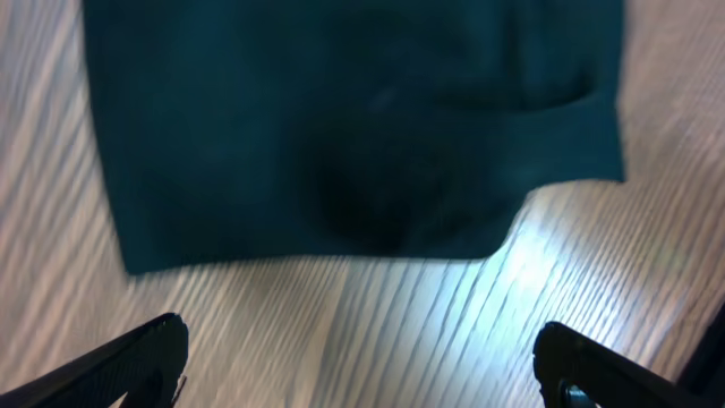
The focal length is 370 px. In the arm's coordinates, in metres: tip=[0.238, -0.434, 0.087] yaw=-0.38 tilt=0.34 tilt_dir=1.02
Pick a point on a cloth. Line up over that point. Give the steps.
Cloth: at (323, 126)
Going straight down, the gripper lands at: (351, 250)
Error right in the image ≈ -0.014 m
Error up in the image ≈ 0.061 m
Image right, in the arm's axes = (cos(yaw), sin(yaw)) = (cos(-0.38), sin(-0.38)) = (0.929, -0.371)
Image up, in the arm's axes = (-sin(yaw), cos(yaw)) = (0.371, 0.929)
Move = error right × image right + error up × image up = -0.014 × (0.929, -0.371) + 0.061 × (0.371, 0.929) = (0.010, 0.062) m
Target = tip + move = (0.238, -0.434) + (0.010, 0.062) = (0.248, -0.372) m
Length of the move = √(0.010² + 0.062²) = 0.063 m
Lined up to begin with (within 0.02 m)? 0.063 ≥ 0.02, so no
